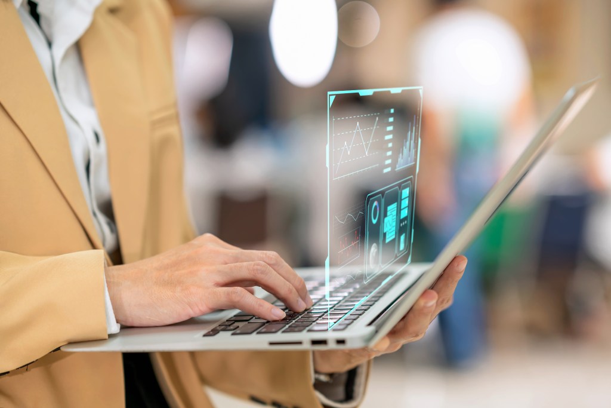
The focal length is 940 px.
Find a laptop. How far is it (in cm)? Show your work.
Location: (358, 236)
Edges: (65, 350), (596, 78)
Span in pixels = √((596 - 65)² + (350 - 78)²) = 597 px
True span ≈ 41.5 cm
Depth = focal length × true span / span in pixels = 940 × 41.5 / 597 = 65.3 cm
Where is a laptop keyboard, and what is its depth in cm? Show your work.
Location: (319, 313)
Edges: (203, 335), (398, 276)
Span in pixels = √((398 - 203)² + (335 - 276)²) = 204 px
True span ≈ 14.6 cm
Depth = focal length × true span / span in pixels = 940 × 14.6 / 204 = 67.3 cm
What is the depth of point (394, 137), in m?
0.727
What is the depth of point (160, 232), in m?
0.862
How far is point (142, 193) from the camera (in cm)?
81.8
